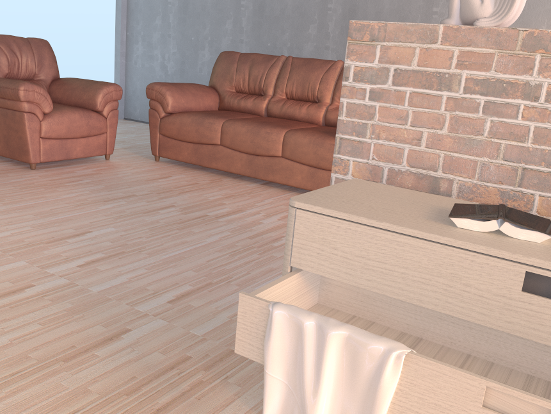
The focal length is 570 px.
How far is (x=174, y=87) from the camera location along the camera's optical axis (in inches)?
185

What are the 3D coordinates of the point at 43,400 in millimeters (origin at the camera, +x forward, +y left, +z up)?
(1499, 616, -513)

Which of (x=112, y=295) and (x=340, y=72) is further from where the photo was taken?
(x=340, y=72)

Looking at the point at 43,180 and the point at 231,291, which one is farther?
the point at 43,180

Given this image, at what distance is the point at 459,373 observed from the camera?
964 mm

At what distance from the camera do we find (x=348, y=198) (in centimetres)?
141

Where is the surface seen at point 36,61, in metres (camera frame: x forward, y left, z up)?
(4.60, 1.95, 1.18)

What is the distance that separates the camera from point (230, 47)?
628cm

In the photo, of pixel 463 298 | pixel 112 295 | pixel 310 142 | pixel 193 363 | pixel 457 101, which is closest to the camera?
pixel 463 298

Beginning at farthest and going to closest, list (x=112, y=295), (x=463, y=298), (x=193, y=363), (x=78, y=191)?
(x=78, y=191) → (x=112, y=295) → (x=193, y=363) → (x=463, y=298)

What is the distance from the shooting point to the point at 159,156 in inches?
189

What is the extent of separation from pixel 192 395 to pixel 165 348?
274 millimetres

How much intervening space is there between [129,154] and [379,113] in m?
3.70

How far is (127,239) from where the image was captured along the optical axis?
2808mm

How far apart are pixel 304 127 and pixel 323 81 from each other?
1.70 feet

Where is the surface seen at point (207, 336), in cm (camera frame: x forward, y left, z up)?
(193, 23, -44)

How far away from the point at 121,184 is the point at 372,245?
2.97m

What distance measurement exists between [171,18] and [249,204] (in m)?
3.83

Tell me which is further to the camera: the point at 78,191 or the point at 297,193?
the point at 297,193

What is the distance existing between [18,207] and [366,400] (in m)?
2.67

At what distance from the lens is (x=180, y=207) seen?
11.4 ft

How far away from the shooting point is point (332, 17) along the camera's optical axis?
558cm

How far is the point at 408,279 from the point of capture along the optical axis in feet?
3.97
